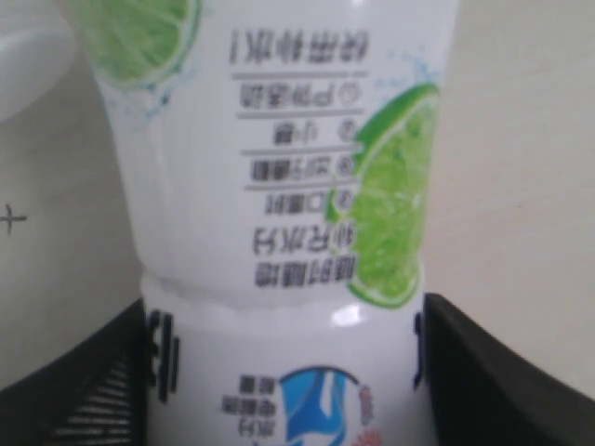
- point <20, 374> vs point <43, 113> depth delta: 23 mm
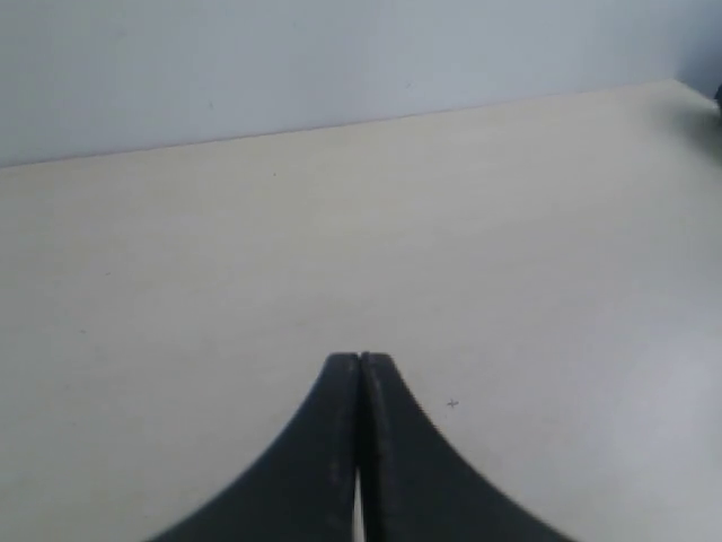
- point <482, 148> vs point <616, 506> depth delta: 322 mm
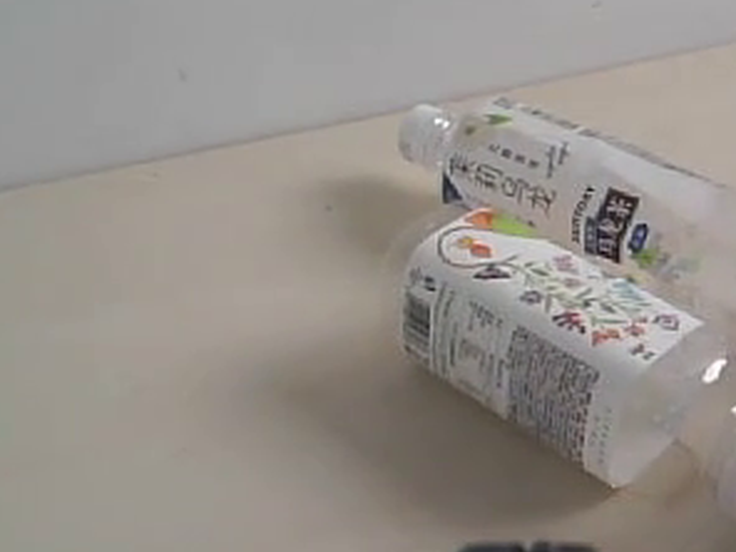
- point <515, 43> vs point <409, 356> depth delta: 179 mm
